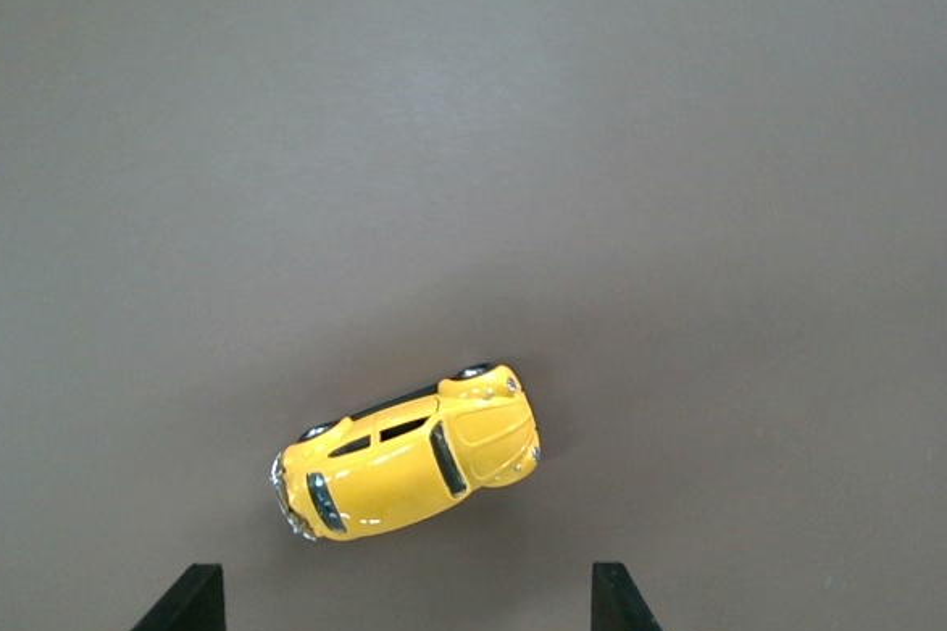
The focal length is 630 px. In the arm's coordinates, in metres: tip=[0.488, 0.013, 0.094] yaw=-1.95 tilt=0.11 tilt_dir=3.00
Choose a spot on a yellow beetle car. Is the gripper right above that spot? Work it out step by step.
Yellow beetle car: at (407, 473)
Spot straight below the gripper: (415, 468)
Offset right in the image ≈ -0.004 m
Offset up in the image ≈ -0.001 m
Image right, in the arm's axes = (cos(yaw), sin(yaw)) = (cos(-1.95), sin(-1.95)) = (-0.370, -0.929)
Image up, in the arm's axes = (-sin(yaw), cos(yaw)) = (0.929, -0.370)
Move = offset right · image right + offset up · image up = -0.004 · (-0.370, -0.929) + (-0.001) · (0.929, -0.370) = (0.001, 0.004) m
New position = tip + move = (0.488, 0.013) + (0.001, 0.004) = (0.489, 0.017) m
Distance to move = √(0.001² + 0.004²) = 0.004 m
Lined up (within 0.02 m)? 0.004 < 0.02, so yes
